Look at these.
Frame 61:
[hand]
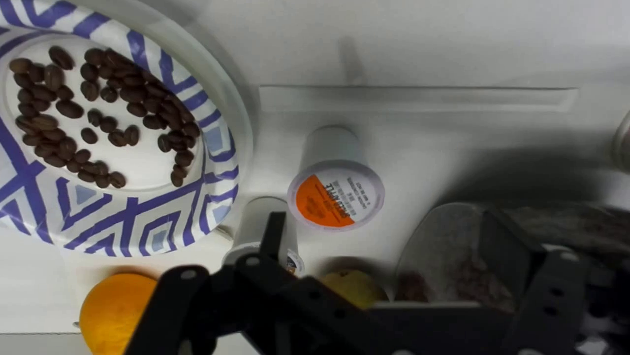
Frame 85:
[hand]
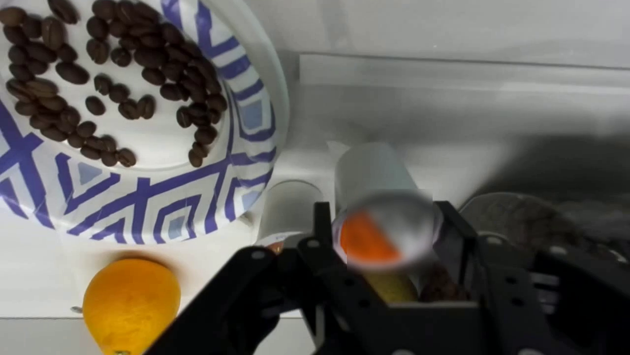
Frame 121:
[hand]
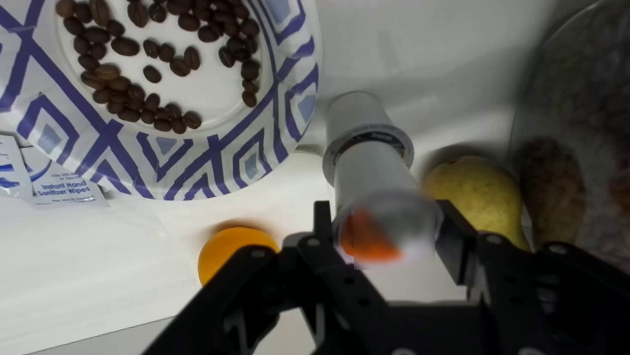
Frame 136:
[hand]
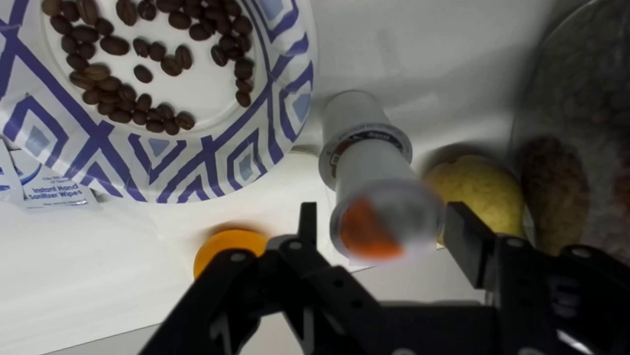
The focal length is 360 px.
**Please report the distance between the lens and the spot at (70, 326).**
13.8 in

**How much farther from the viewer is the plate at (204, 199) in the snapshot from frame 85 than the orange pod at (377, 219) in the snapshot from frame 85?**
1.7 in

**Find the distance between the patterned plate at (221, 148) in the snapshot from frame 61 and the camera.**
6.8 in

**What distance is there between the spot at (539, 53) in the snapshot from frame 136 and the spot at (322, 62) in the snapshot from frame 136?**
4.8 in

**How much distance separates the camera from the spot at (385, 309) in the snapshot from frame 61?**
3.7 in

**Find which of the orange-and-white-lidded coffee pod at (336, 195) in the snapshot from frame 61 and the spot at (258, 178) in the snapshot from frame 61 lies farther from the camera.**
the spot at (258, 178) in the snapshot from frame 61

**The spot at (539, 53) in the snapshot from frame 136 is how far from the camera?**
8.0 in

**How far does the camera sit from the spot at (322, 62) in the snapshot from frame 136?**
7.8 in

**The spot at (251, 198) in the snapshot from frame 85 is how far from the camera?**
7.0 in

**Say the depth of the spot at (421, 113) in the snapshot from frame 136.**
8.9 in

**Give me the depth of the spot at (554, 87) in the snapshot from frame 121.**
7.4 in

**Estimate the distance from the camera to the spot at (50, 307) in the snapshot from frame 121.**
13.2 in

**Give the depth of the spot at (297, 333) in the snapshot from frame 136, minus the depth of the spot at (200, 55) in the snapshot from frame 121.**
-3.0 in

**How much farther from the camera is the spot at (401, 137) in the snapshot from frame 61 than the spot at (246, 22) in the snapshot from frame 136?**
1.5 in

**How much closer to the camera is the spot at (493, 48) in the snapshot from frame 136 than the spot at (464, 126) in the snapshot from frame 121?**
1.5 in

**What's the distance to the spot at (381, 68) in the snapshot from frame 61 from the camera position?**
7.4 in

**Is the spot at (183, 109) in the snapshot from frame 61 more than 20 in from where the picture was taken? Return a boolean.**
false

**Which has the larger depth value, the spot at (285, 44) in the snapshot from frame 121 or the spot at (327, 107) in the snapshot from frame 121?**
the spot at (327, 107) in the snapshot from frame 121

